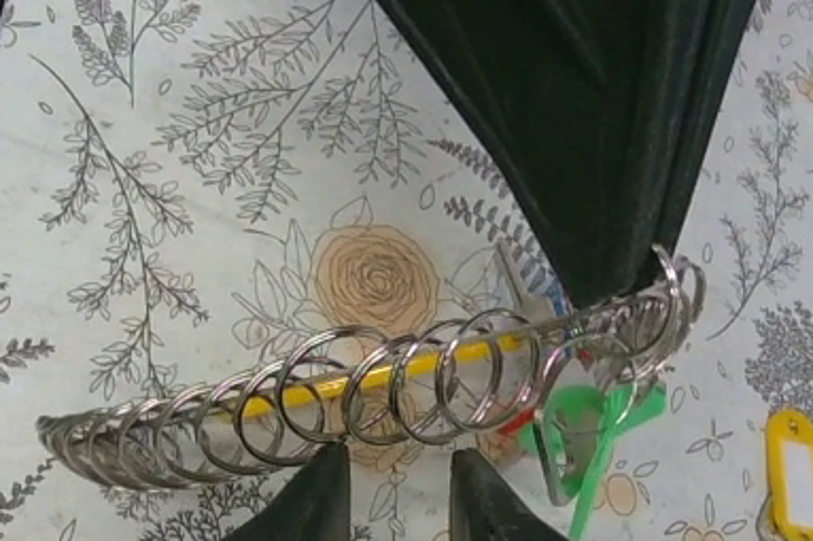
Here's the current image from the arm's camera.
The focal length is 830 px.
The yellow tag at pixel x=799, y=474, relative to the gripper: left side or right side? right
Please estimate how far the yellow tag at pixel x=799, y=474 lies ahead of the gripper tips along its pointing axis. approx. 6.9 centimetres
